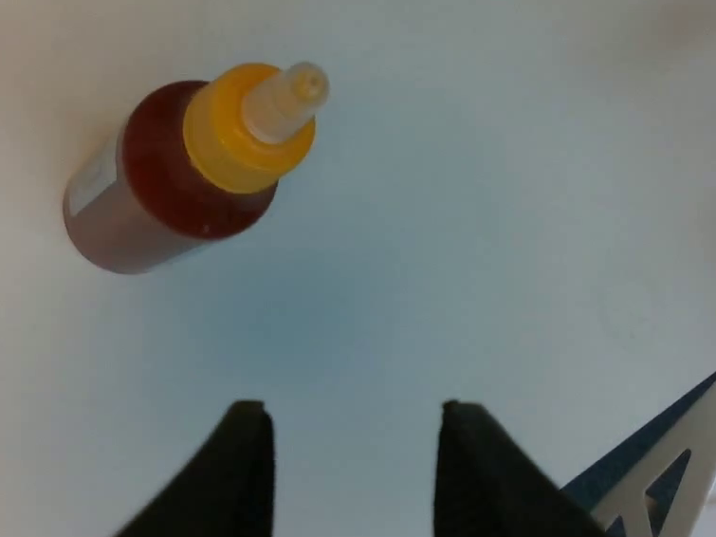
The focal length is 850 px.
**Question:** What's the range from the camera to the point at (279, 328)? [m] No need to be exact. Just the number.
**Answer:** 0.35

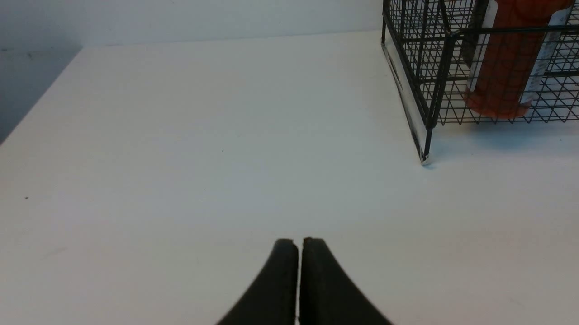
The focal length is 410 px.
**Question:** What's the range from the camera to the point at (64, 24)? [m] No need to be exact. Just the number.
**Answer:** 0.55

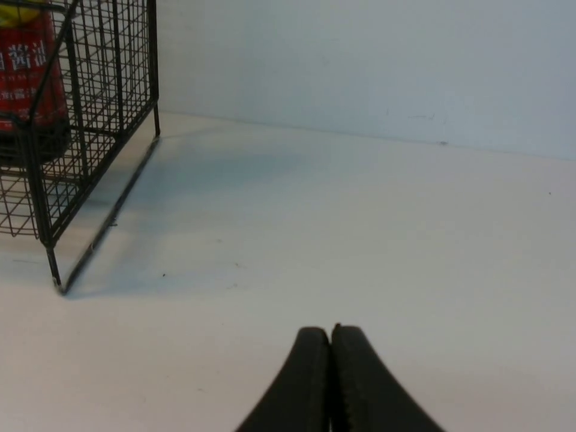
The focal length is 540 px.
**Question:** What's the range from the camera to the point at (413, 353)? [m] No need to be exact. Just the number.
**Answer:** 0.32

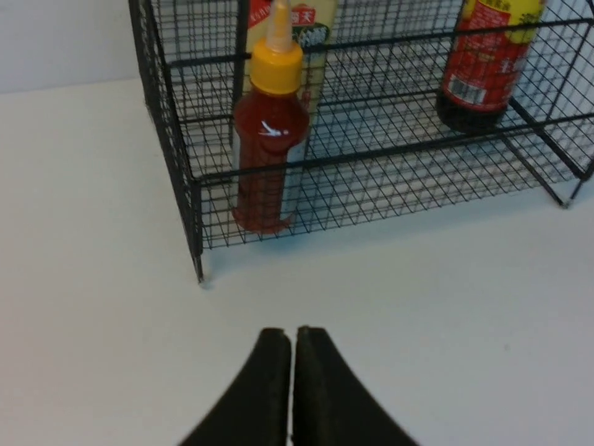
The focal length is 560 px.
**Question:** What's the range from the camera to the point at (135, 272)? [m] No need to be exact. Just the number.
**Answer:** 0.44

